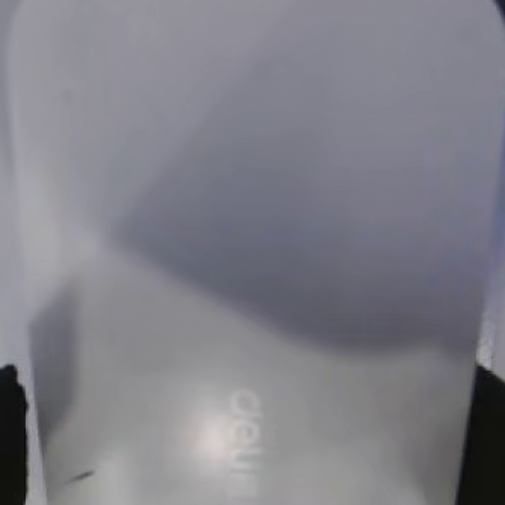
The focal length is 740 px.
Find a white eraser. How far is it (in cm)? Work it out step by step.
Pixel: (254, 297)
Opposite edges: (27, 291), (484, 291)
Apparent span = 484 - 27 = 457 px
Real span ~ 6.0 cm
Distance = focal length * real span / apparent span = 740 * 6.0 / 457 = 9.7 cm
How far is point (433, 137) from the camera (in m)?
0.088
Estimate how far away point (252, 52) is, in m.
0.086
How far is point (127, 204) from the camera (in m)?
0.093
